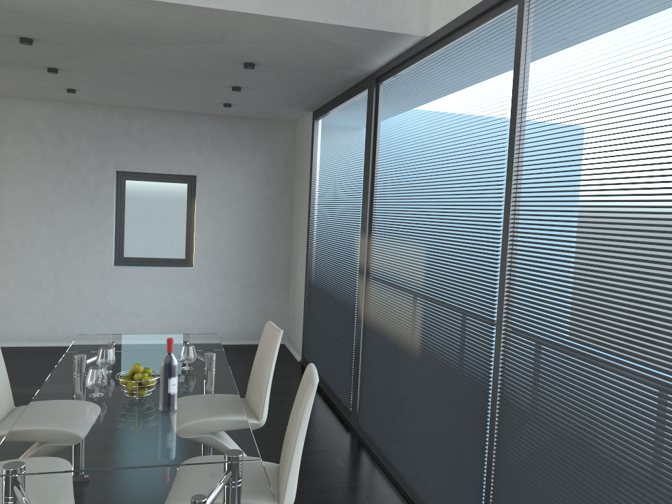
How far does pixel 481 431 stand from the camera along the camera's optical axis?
2.77 metres

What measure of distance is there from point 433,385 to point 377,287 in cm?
117

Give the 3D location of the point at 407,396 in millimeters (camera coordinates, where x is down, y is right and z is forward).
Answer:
(867, 432, 3627)

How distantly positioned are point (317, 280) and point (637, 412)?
429cm

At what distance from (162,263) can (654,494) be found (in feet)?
20.4

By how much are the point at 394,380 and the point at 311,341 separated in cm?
233

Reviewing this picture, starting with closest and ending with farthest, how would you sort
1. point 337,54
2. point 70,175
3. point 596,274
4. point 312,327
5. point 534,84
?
point 596,274, point 534,84, point 337,54, point 312,327, point 70,175

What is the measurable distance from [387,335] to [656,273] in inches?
92.1

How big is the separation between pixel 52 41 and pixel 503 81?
3.03m

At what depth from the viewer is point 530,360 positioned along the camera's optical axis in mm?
2427

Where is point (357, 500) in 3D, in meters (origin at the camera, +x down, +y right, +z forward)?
(1.44, 0.12, 3.48)

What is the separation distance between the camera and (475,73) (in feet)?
9.82

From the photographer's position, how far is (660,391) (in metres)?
1.78

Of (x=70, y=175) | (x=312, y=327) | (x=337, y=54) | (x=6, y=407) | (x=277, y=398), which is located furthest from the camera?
(x=70, y=175)

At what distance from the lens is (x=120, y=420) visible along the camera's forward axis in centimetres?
254

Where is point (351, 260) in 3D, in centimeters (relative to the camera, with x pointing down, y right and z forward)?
(7, 12, 485)

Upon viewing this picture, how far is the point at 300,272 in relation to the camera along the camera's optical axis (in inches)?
267

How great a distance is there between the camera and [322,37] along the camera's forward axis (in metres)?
3.65

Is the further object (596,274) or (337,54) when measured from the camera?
(337,54)

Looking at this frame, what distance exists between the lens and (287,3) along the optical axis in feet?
10.8

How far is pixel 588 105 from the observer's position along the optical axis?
213cm

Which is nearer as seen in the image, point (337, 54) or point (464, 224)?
point (464, 224)

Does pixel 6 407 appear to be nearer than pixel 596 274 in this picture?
No
